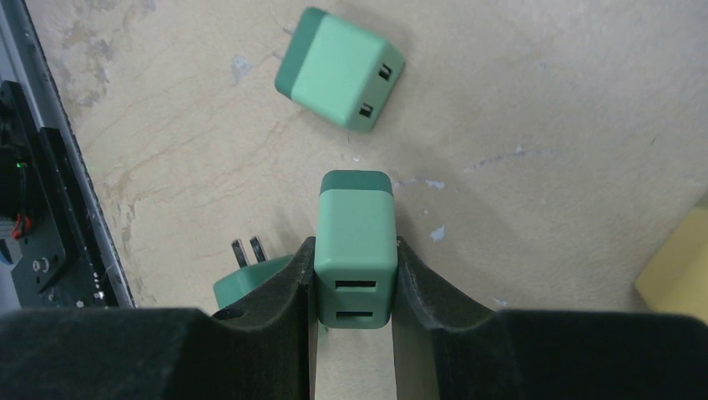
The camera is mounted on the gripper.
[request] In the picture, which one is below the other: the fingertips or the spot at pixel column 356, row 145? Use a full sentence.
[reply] The fingertips appear below the spot at pixel column 356, row 145 in the picture.
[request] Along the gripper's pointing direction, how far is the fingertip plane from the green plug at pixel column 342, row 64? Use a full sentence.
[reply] Projected onto the approach axis, the distance from the fingertips to the green plug at pixel column 342, row 64 comes to 2.3 in.
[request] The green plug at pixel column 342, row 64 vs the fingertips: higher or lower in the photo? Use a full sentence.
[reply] The green plug at pixel column 342, row 64 is higher in the photo.
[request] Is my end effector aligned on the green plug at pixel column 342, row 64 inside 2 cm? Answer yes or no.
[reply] no
